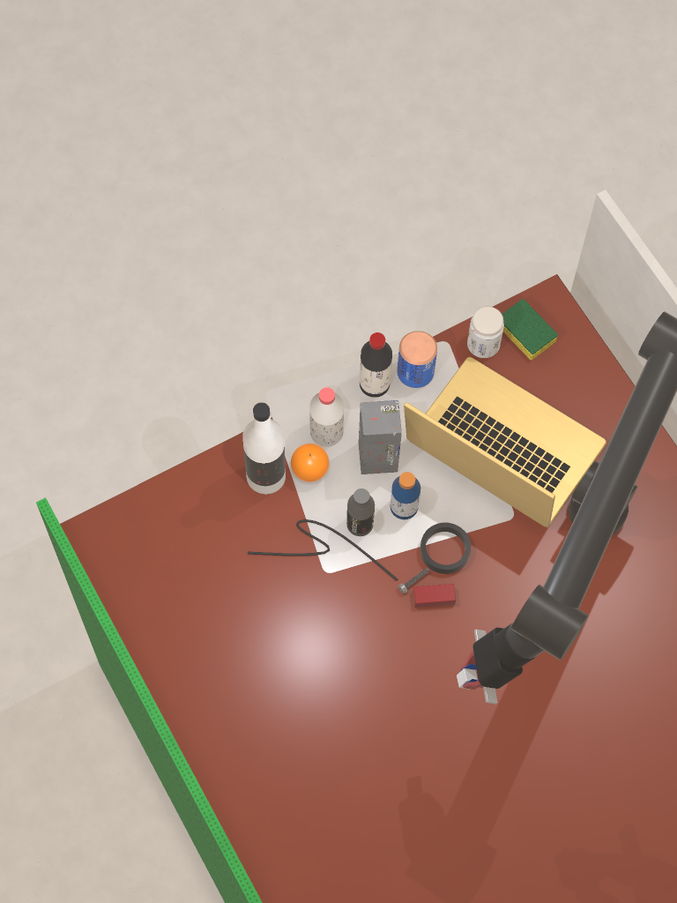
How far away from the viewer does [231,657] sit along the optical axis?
3.27m

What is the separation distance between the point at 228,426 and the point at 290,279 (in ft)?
1.47

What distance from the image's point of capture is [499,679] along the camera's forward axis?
113.04 inches

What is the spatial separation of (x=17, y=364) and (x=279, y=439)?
1494mm

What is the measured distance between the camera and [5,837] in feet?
13.27

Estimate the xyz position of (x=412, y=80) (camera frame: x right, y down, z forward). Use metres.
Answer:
(0.204, -1.026, 4.892)

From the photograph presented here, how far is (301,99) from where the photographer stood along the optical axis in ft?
15.96

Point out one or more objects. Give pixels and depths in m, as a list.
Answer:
- jar [486,332]: 3.429 m

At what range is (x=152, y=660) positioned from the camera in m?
3.27

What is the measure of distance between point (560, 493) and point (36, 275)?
1818 millimetres

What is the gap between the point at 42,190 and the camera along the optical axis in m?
4.74

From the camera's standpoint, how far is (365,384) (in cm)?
345.3

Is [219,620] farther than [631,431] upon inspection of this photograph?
Yes

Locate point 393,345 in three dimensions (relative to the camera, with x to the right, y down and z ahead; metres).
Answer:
(0.142, -0.274, 4.562)

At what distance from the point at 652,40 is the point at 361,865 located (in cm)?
276.0

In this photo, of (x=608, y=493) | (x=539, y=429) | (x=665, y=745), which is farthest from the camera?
(x=539, y=429)

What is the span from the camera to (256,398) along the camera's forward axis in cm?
449.7

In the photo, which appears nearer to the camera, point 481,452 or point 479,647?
point 479,647
